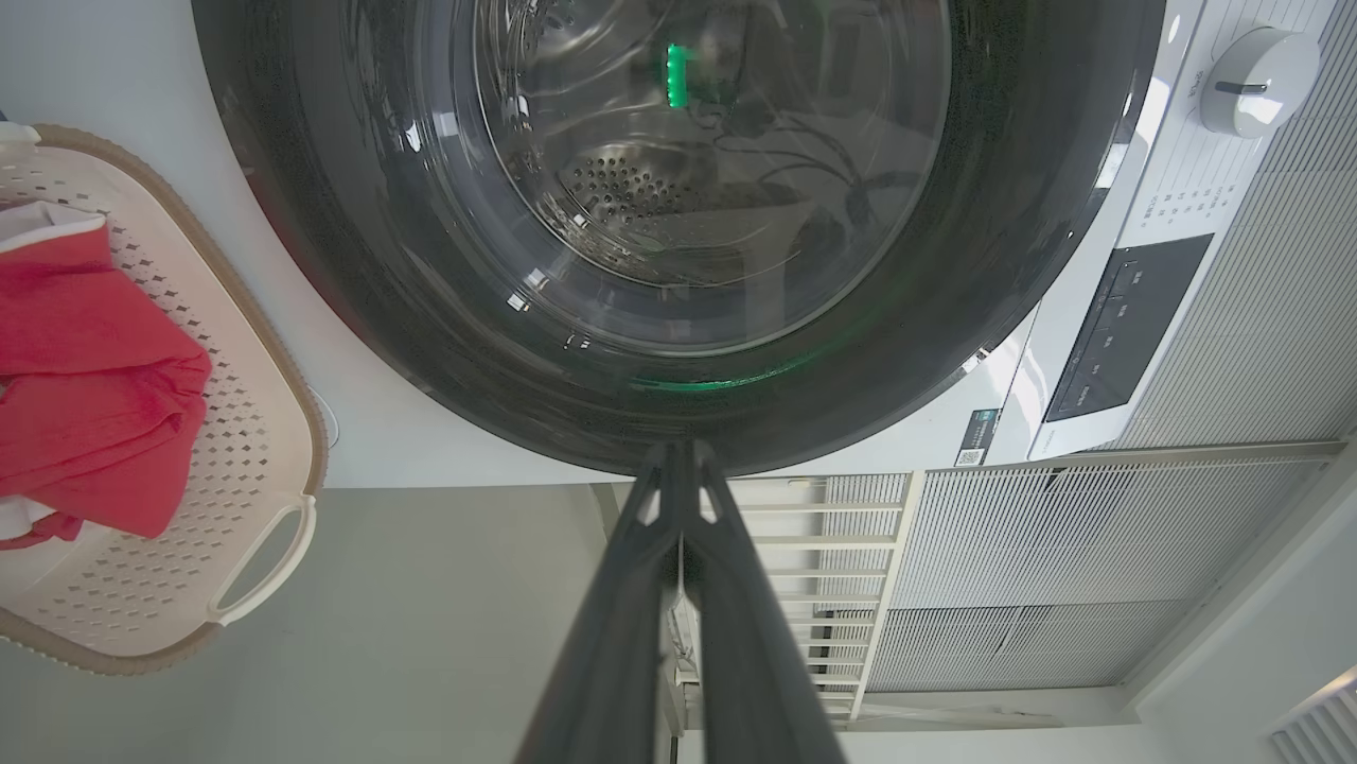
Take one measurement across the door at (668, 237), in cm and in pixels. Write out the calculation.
Real size: about 48.4 cm
Edge pixels: (281, 237), (1081, 237)
Size in pixels = 1081 - 281 = 800 px
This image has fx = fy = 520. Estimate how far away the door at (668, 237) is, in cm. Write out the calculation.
Distance = focal length * real size / size in pixels = 520 * 48.4 / 800 = 31.5 cm
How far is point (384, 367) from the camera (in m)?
0.437
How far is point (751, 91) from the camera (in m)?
0.327
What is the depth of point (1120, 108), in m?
0.254
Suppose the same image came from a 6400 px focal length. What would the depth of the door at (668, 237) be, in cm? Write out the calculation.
Distance = focal length * real size / size in pixels = 6400 * 48.4 / 800 = 387.2 cm
